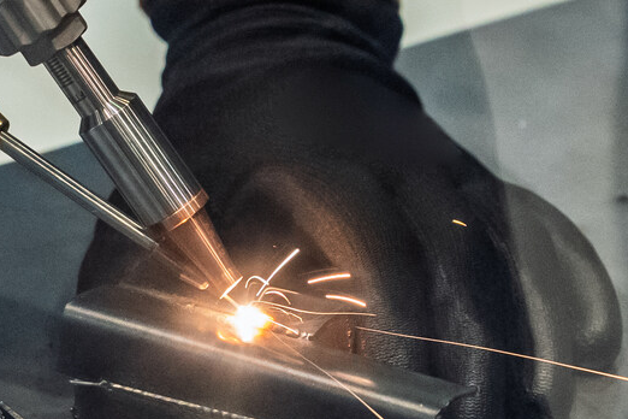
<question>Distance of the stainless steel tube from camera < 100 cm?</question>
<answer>Yes.</answer>
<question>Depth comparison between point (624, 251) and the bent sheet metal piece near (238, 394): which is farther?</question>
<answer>Point (624, 251).</answer>
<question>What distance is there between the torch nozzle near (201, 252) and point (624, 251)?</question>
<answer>Approximately 22.4 cm.</answer>
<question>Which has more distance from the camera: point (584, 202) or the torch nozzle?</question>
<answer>Point (584, 202).</answer>
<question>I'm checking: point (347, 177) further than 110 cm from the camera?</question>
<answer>No.</answer>
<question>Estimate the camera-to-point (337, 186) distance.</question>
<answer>Approximately 74.1 cm.</answer>
